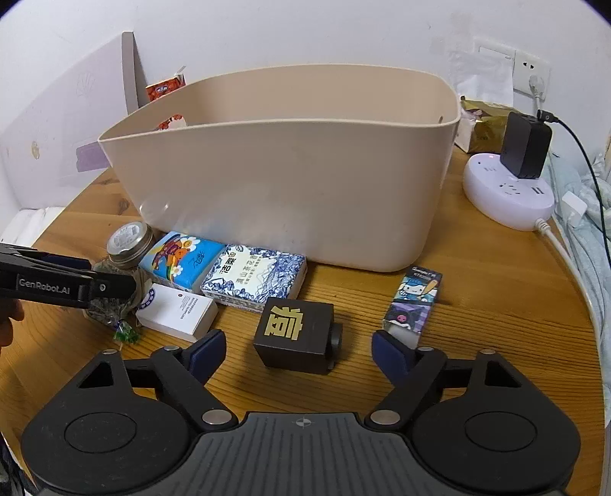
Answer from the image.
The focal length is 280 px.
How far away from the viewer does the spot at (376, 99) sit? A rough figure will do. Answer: 260 millimetres
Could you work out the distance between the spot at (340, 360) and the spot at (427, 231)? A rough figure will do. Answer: 101 millimetres
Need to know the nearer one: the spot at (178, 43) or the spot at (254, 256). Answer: the spot at (254, 256)
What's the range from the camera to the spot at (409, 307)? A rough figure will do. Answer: 158 millimetres
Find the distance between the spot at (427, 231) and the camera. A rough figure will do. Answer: 177 millimetres
